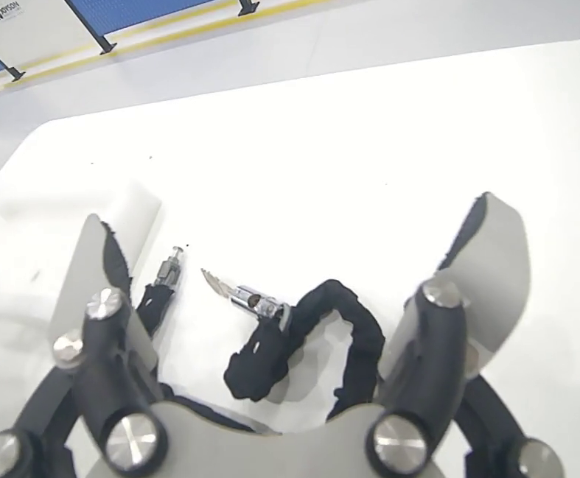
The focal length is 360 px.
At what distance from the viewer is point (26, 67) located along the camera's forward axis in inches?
120.59

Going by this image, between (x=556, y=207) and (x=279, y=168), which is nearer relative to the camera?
(x=556, y=207)

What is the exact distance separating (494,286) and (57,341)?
0.105m

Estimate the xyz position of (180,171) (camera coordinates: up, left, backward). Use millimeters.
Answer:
(79, 129, -409)

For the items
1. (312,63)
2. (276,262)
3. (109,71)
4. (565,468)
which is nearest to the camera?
(565,468)

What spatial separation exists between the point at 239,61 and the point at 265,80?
1.107ft

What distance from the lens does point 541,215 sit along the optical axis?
25.2 cm

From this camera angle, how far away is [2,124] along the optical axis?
2691mm

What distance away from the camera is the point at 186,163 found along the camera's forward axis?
16.24 inches

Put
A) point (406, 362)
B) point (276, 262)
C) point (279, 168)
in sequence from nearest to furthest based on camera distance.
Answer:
point (406, 362), point (276, 262), point (279, 168)

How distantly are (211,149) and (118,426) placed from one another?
0.380 meters

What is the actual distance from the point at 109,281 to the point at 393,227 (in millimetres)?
235

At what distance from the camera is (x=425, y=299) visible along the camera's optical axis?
0.280ft

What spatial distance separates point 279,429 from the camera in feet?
0.793

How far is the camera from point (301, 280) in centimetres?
29.1

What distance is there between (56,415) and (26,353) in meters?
0.347

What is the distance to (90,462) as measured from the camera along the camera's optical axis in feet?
0.868

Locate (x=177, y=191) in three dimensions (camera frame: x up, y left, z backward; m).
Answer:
(0.054, 0.126, -0.394)

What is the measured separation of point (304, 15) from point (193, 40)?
0.858m

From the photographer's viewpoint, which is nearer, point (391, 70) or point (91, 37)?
point (391, 70)

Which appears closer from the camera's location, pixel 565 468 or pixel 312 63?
pixel 565 468

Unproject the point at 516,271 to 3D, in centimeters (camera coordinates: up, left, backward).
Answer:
(-0.8, -5.5, -8.9)

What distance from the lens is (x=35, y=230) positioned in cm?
42.7
